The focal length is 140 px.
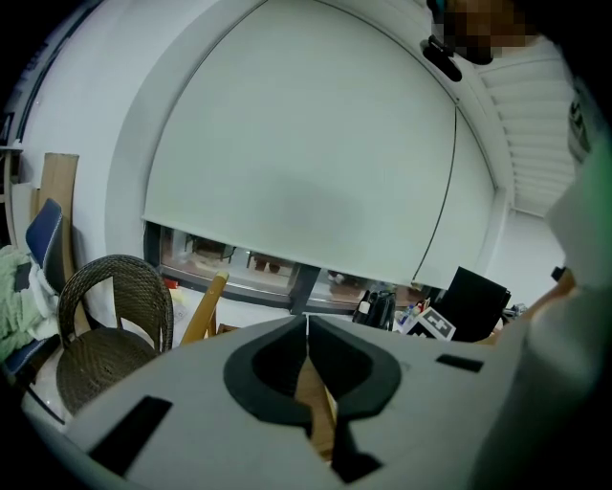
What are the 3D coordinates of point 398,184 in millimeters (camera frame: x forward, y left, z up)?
(717, -529, 349)

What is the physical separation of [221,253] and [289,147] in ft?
3.212

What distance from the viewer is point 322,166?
0.601m

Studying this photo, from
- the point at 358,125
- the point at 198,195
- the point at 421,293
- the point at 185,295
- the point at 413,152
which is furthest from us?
the point at 421,293

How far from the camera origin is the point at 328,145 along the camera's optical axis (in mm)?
579

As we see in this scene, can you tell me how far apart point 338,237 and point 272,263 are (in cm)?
59.9

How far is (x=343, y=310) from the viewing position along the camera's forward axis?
100.1cm

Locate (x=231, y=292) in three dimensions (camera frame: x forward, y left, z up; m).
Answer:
(0.775, 0.440, -0.282)

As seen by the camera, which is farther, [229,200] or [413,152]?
[413,152]

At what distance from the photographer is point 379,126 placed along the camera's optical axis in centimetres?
59.9

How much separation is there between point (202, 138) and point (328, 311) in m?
1.214

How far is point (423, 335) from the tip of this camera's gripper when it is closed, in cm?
18.9

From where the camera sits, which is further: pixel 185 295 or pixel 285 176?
pixel 185 295

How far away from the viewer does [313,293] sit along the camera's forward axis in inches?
42.60

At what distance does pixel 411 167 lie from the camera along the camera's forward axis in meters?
0.711

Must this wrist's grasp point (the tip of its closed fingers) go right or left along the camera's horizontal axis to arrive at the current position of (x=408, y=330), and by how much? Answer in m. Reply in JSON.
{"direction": "right", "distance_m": 0.151}

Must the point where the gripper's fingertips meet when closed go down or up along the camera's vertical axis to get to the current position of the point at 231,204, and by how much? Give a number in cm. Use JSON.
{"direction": "up", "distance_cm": 22.4}

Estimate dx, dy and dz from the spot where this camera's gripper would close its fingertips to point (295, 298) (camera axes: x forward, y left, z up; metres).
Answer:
(0.724, 0.077, -0.268)

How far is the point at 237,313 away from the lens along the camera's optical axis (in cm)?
70.2

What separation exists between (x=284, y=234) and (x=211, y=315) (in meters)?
0.473

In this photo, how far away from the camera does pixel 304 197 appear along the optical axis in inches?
24.49

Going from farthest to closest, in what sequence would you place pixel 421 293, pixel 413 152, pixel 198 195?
1. pixel 421 293
2. pixel 413 152
3. pixel 198 195

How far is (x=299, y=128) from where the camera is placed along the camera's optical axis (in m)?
0.530

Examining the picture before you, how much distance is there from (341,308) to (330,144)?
104.0cm

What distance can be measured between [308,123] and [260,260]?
3.074 feet

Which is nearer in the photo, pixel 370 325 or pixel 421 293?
pixel 370 325

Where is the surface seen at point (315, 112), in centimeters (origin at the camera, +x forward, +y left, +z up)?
(52.0, -3.9, 60.2)
